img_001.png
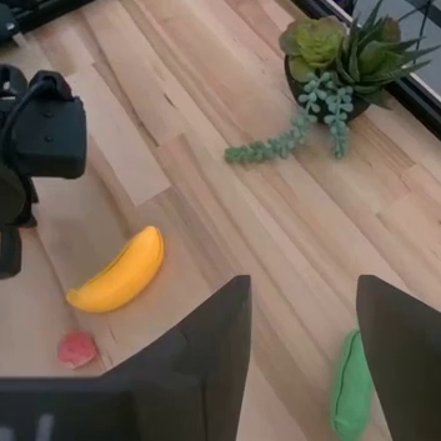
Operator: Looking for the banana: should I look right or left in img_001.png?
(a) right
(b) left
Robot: (b) left
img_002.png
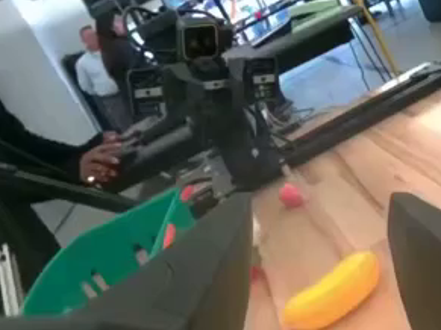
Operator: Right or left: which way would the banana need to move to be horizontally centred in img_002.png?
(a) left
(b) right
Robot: (a) left
